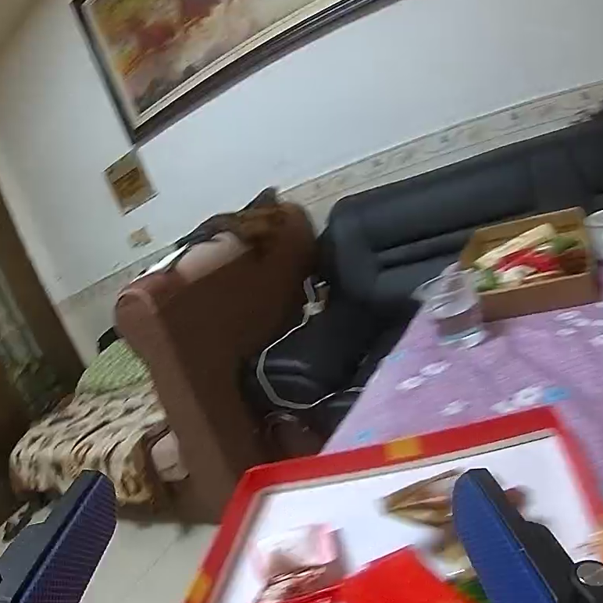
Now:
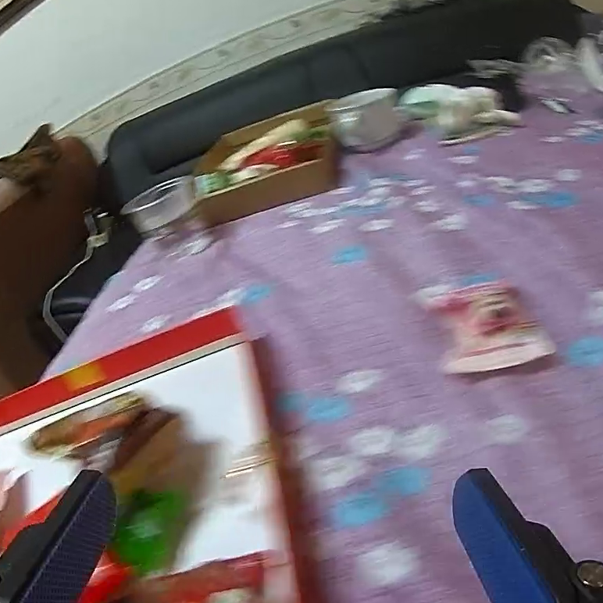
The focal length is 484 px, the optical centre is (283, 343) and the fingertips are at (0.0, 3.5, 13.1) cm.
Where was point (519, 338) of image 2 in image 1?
out of view
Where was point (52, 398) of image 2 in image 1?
[366, 463]
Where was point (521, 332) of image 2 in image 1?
out of view
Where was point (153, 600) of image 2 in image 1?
out of view
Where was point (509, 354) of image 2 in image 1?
out of view
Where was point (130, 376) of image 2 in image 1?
[449, 454]
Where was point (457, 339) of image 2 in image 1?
out of view
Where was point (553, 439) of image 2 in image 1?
out of view
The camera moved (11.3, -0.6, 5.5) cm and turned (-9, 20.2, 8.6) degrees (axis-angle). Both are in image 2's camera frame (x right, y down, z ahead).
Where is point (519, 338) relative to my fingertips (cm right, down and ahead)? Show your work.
Match in image 1: out of view, so can't triangulate
Depth ≈ 22.2 cm
Right of the camera ≈ 11.9 cm
Down from the camera ≈ -0.2 cm
Offset = (right, down, depth) - fingertips = (11.9, -0.2, 22.2) - (0.0, 3.5, 13.1) = (11.9, -3.7, 9.1) cm
Would the fingertips close on that exact spot? no
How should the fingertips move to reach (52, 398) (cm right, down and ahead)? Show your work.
Match in image 1: (366, 463)
Lens distortion: too large to triangulate
Depth ≈ 33.3 cm
Right of the camera ≈ -17.3 cm
Down from the camera ≈ 4.2 cm
Offset = (right, down, depth) - fingertips = (-17.3, 4.2, 33.3) - (0.0, 3.5, 13.1) = (-17.3, 0.7, 20.2) cm
Would the fingertips close on that exact spot? no
